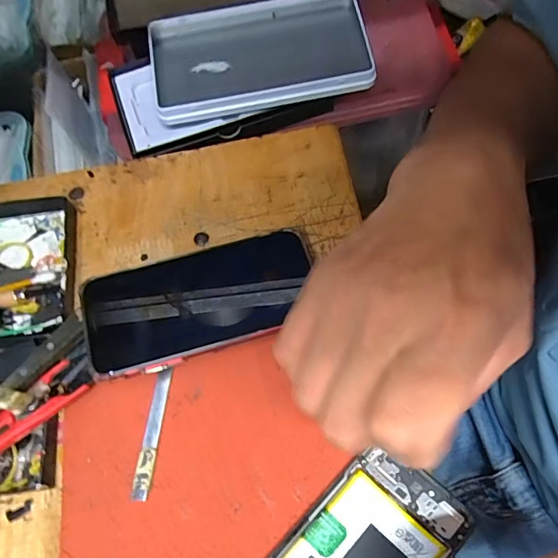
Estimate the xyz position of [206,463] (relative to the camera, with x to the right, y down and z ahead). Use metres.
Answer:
(-0.043, 0.112, 0.260)

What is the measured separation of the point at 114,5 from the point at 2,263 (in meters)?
0.274

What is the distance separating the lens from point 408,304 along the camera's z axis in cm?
15.7

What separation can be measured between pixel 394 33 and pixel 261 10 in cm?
12.7

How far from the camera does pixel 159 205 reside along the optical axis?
0.359 meters

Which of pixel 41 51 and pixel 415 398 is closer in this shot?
pixel 415 398

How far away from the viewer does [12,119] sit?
1.784 feet

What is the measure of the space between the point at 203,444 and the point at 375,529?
4.44 inches

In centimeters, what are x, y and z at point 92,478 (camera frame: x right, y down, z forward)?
(-11.1, 12.1, 26.3)

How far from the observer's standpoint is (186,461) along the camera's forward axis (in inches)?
10.29

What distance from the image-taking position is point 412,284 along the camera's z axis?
0.162 m

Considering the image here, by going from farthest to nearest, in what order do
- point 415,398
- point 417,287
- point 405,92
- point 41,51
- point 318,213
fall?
point 41,51, point 405,92, point 318,213, point 417,287, point 415,398

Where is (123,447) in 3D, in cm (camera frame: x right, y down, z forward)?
(-9.4, 10.5, 27.0)

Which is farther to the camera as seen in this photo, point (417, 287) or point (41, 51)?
point (41, 51)

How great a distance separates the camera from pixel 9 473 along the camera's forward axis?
26.5 cm

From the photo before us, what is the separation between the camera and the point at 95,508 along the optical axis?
25.5 cm

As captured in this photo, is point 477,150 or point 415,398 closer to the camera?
point 415,398

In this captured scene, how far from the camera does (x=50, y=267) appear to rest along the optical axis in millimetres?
335

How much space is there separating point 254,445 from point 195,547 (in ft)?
0.213

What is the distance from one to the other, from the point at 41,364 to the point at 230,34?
32.9 centimetres

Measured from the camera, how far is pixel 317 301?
0.190 metres

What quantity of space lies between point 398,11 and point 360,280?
395mm

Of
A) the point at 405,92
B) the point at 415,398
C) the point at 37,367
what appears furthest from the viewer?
the point at 405,92
